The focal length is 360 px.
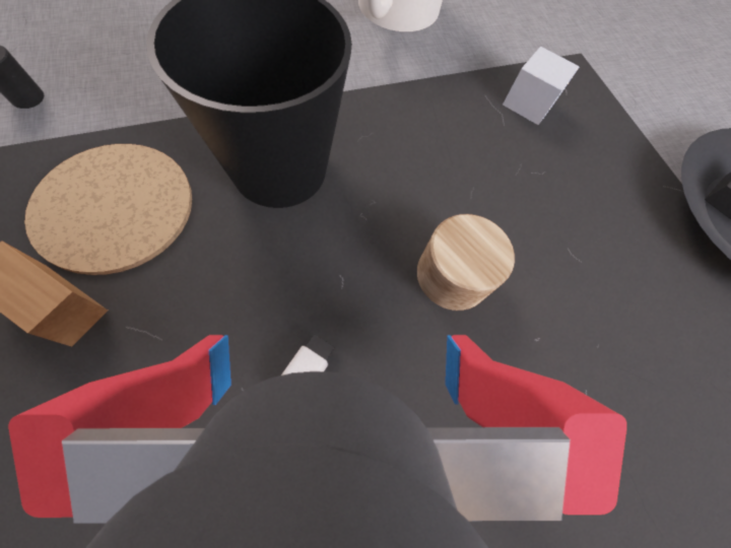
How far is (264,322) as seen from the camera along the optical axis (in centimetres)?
20.0

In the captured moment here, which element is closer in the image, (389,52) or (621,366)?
(621,366)

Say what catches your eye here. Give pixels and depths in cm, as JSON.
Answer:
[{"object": "block", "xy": [44, 299], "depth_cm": 16.6}, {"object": "cup", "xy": [258, 73], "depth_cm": 21.2}, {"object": "coaster", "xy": [109, 209], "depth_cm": 21.4}, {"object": "cylinder", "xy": [464, 262], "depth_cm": 18.5}, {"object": "plug", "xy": [311, 356], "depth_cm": 18.2}]

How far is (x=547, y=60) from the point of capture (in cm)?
25.9

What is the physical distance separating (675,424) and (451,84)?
0.271 m

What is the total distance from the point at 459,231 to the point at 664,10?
383 millimetres

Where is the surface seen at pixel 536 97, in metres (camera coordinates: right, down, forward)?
(0.125, -0.129, 0.263)

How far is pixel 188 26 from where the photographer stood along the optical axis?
0.174 metres

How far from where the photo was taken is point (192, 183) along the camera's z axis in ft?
0.757

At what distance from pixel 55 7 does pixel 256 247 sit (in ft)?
0.903

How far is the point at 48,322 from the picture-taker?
0.166m

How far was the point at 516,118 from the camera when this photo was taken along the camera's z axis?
0.278 m

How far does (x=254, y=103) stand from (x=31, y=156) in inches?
5.75

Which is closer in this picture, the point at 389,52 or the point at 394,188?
the point at 394,188

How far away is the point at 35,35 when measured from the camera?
272mm

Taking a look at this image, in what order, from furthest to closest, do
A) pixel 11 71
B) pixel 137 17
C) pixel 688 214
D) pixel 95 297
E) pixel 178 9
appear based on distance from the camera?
pixel 137 17
pixel 688 214
pixel 11 71
pixel 95 297
pixel 178 9

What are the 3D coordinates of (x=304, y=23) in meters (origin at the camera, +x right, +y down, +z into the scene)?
(-0.032, -0.130, 0.187)

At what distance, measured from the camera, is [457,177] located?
25.1 centimetres
